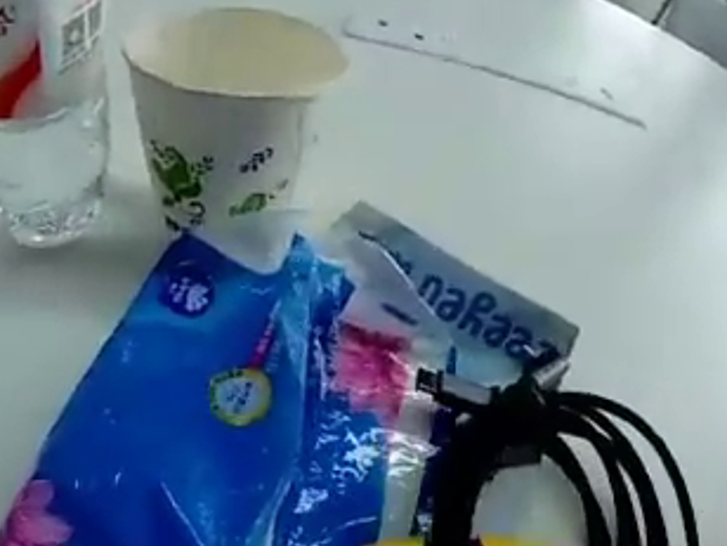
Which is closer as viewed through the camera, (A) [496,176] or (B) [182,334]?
(B) [182,334]

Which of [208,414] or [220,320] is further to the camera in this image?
[220,320]

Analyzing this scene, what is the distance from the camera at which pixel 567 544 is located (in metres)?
0.143

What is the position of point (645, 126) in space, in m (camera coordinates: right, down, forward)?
(0.264, -0.149, 0.411)

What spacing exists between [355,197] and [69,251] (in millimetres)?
132

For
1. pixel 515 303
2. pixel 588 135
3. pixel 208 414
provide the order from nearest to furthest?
pixel 208 414, pixel 515 303, pixel 588 135

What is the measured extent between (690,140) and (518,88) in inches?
9.01

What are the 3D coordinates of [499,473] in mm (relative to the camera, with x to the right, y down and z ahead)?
(43, 66, 150)

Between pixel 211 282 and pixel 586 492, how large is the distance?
0.473 ft

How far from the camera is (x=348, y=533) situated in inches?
4.70

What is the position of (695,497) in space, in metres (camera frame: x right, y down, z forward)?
(0.144, 0.098, 0.167)

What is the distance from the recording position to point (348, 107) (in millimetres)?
286

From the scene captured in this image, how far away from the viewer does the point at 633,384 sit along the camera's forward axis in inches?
7.91

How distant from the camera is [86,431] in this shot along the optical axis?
0.111m

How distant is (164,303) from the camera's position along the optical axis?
0.476 ft

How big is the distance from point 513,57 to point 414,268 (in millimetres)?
322

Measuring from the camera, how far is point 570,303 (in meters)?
0.224

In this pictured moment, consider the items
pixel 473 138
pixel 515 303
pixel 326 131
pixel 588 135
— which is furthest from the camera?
pixel 588 135

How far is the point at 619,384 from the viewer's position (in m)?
0.199

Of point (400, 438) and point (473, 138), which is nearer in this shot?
point (400, 438)

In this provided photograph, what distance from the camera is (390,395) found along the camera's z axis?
6.07 inches

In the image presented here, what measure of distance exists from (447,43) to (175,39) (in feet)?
0.967
